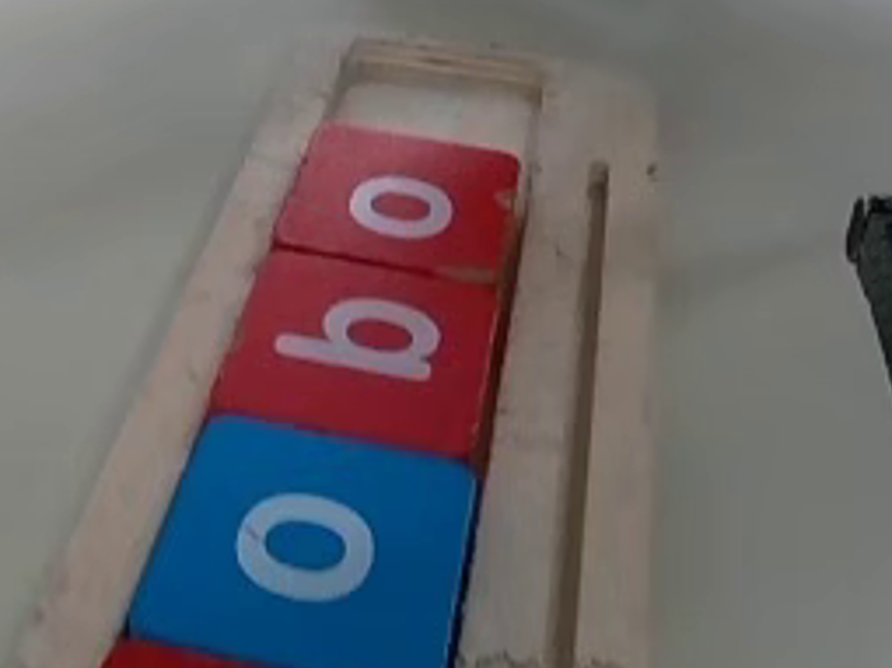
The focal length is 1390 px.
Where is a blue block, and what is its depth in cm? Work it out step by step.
Pixel: (313, 547)
Opposite edges: (168, 518), (460, 589)
Size in the image = sqrt((460 - 168)^2 + (589 - 518)^2) = 301 px
Physical size: about 3.5 cm
Distance from the camera = focal length * physical size / size in the image = 1390 * 3.5 / 301 = 16.2 cm
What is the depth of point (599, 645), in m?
0.156
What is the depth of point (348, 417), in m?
0.177
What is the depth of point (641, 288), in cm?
20.9
